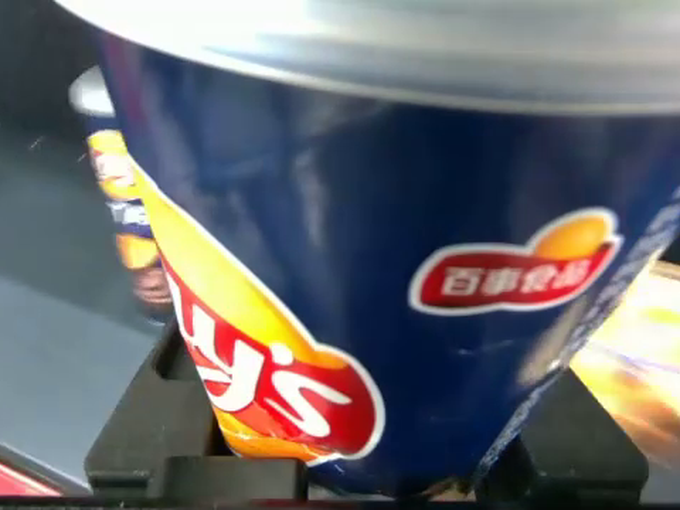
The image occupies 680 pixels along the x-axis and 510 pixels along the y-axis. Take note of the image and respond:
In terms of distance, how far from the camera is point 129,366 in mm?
375

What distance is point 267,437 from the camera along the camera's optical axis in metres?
0.066

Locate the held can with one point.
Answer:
(422,255)

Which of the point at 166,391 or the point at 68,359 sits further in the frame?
the point at 68,359

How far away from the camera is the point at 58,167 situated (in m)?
0.584

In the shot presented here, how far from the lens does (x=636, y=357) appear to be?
11.36 inches

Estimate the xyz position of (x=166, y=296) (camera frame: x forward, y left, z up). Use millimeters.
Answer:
(380, 146, -35)

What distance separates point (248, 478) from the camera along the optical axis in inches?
2.54

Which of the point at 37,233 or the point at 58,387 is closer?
the point at 58,387

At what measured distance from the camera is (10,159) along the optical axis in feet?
1.952

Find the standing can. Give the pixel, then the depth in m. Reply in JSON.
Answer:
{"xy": [118, 199], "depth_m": 0.326}

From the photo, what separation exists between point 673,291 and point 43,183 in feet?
2.127

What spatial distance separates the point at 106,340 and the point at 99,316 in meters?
0.033

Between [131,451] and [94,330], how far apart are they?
385 mm

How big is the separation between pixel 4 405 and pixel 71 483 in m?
0.094

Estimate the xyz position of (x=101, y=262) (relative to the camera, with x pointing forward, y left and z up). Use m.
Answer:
(0.471, 0.252, -0.008)

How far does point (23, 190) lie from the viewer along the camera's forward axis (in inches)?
21.91

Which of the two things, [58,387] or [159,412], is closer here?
[159,412]

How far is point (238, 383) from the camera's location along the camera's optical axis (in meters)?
0.060
